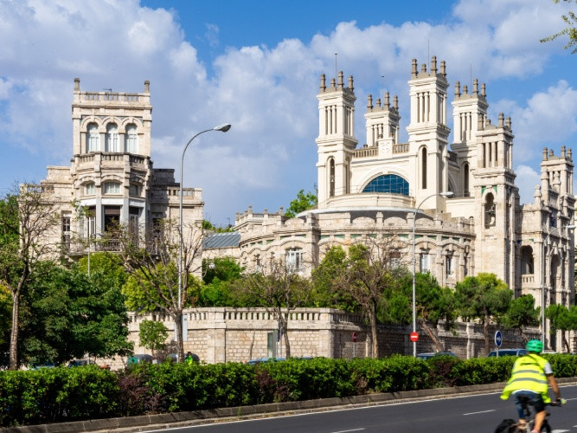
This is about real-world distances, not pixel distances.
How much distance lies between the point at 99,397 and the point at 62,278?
23.9 m

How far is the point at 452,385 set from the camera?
121ft

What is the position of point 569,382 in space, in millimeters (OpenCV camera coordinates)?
(10914, 6431, 44759)

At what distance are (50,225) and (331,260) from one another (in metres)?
34.9

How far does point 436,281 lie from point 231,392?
171 ft

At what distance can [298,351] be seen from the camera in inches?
2335

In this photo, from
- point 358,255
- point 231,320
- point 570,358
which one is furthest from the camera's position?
point 358,255

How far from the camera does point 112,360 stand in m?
57.2

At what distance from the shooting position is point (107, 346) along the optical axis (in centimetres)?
4635

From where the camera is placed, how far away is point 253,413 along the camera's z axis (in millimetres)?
26732

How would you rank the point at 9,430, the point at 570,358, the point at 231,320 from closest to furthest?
the point at 9,430, the point at 570,358, the point at 231,320

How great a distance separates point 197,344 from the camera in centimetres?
5835

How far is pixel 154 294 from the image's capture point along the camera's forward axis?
6198cm

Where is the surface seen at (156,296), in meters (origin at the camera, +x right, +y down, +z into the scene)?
(-7.16, 4.33, 62.67)

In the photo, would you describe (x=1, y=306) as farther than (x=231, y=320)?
No

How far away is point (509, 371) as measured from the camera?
40.7 m

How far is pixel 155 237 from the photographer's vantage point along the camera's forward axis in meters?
49.7

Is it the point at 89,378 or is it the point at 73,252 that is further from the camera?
the point at 73,252

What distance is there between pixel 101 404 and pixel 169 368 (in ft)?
7.43

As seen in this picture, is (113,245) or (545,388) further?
(113,245)

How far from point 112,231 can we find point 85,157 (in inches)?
1232

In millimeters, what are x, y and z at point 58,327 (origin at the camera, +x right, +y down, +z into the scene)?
(-8435, 4075, 42527)

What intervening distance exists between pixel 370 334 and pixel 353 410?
34.3 m
